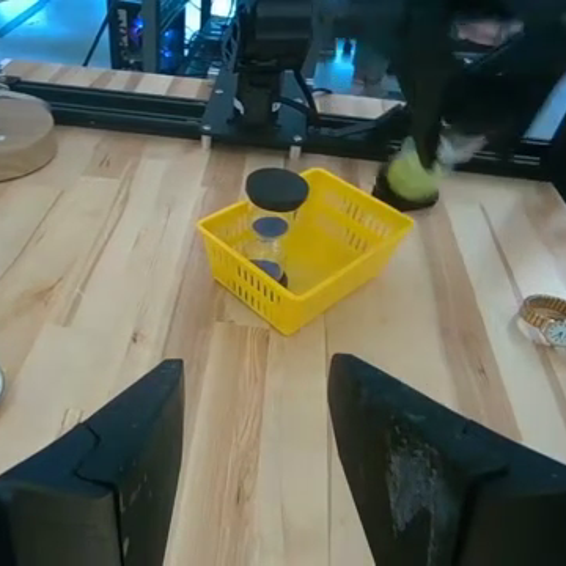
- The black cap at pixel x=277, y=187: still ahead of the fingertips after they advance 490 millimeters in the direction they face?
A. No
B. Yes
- A
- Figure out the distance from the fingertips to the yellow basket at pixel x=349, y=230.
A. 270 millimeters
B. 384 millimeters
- B
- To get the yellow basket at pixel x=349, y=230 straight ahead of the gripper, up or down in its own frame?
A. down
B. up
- A
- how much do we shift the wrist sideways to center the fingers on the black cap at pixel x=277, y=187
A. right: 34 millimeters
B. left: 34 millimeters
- A
